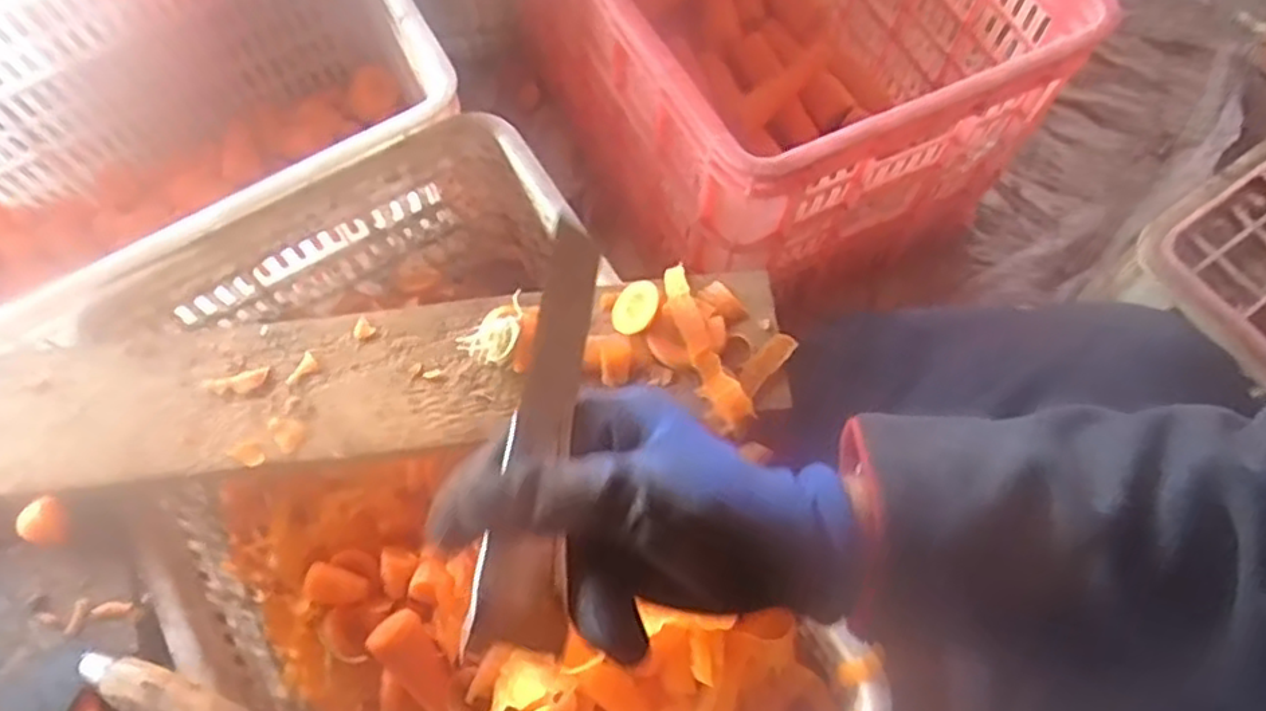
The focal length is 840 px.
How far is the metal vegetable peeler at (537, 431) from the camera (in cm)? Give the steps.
Edge pixels: (560, 222), (523, 650)
Actual span ≈ 16.2 cm
Span in the image = √((560 - 523)² + (650 - 222)²) = 430 px
Distance = focal length × actual span / span in the image = 840 × 16.2 / 430 = 31.6 cm
